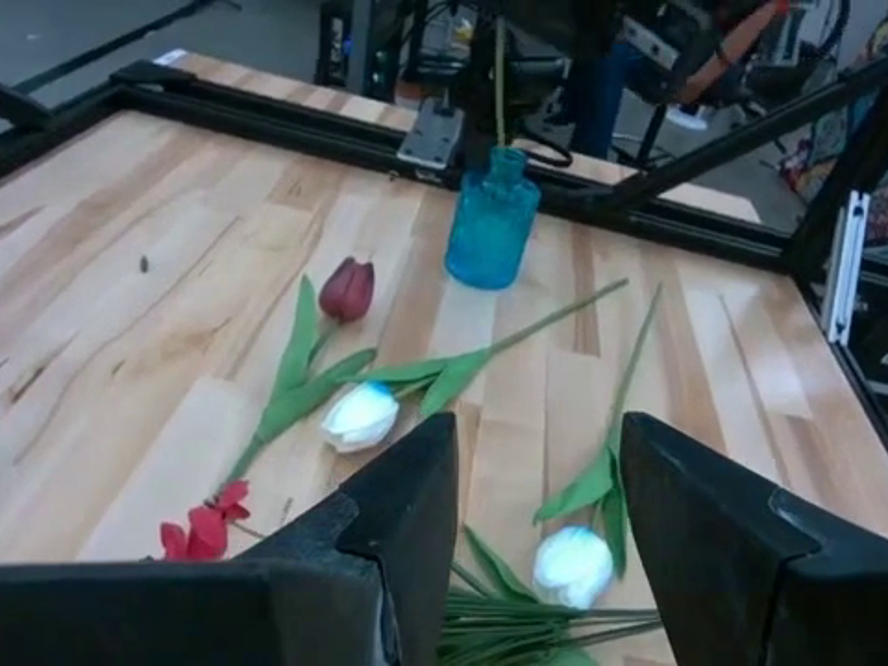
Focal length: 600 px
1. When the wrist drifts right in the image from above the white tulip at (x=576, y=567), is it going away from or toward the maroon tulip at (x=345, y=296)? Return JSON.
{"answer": "away from"}
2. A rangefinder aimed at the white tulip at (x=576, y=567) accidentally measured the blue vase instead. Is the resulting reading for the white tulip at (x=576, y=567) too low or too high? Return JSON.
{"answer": "too high"}
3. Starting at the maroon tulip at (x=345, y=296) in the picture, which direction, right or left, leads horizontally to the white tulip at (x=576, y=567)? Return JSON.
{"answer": "right"}
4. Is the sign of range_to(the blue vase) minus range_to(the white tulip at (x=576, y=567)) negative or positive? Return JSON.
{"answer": "positive"}
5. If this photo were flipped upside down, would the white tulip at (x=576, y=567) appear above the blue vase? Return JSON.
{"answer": "yes"}
